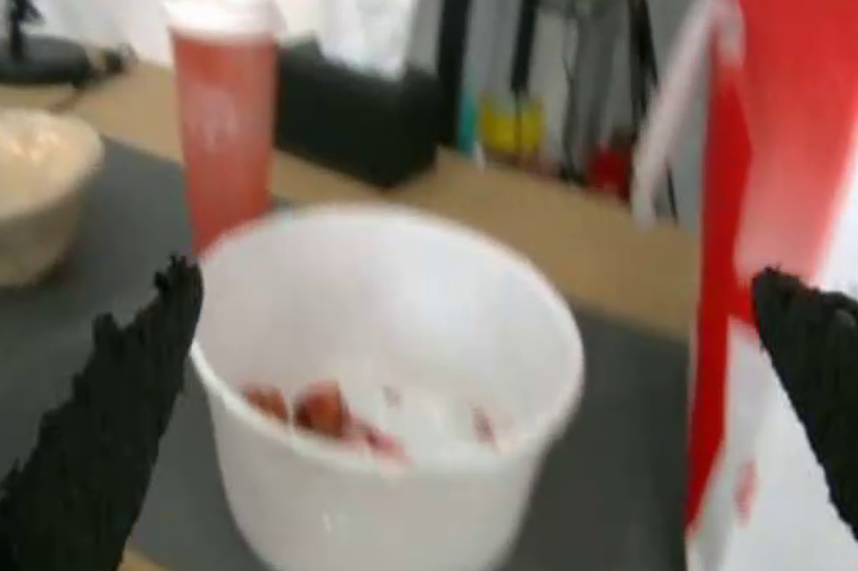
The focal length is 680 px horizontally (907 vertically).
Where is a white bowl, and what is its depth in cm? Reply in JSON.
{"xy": [316, 293], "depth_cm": 48.6}
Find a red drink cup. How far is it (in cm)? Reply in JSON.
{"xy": [224, 27], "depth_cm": 47.7}
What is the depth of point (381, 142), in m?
0.795
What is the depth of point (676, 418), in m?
0.540
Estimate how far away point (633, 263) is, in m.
0.754
